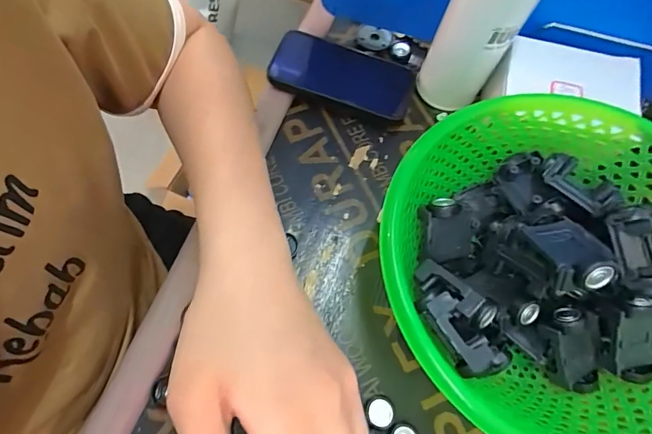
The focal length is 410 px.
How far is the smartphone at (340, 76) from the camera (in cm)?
43.1
